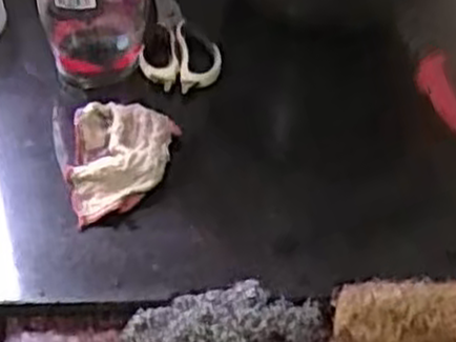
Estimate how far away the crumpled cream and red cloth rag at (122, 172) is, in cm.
68.9
